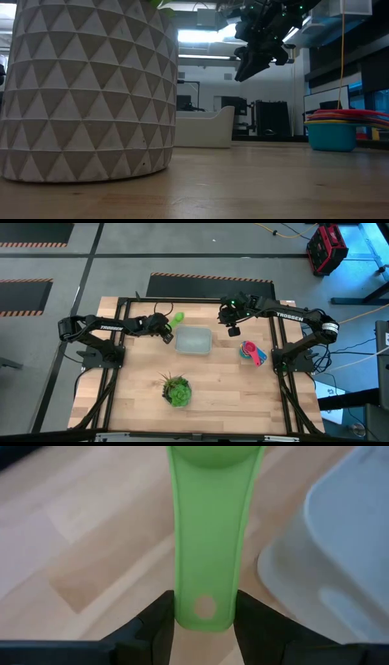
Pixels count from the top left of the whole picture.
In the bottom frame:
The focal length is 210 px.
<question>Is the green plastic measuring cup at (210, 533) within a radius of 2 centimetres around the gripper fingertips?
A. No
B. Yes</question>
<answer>A</answer>
